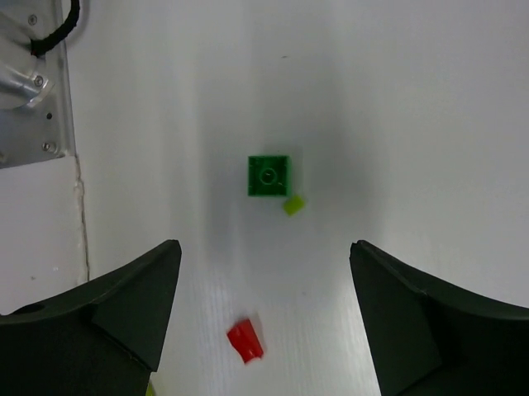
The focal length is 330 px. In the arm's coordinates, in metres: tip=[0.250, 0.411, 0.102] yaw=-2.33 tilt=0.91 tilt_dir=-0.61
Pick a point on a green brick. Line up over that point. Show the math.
Green brick: pixel (269, 171)
Going straight down, the gripper lands at: (295, 234)
Offset right in the image: about -0.017 m
Offset up in the image: about 0.050 m
Image right, in the arm's axes = (cos(yaw), sin(yaw)) = (cos(-2.33), sin(-2.33)) = (-0.688, -0.725)
Image up, in the arm's axes = (-sin(yaw), cos(yaw)) = (0.725, -0.688)
Move = offset right * image right + offset up * image up = -0.017 * (-0.688, -0.725) + 0.050 * (0.725, -0.688) = (0.048, -0.022) m
Target = tip + move = (0.250, 0.411) + (0.048, -0.022) = (0.298, 0.389) m
Distance to move = sqrt(0.048^2 + (-0.022)^2) = 0.053 m
Lined up to begin with (within 0.02 m)? 0.053 >= 0.02, so no
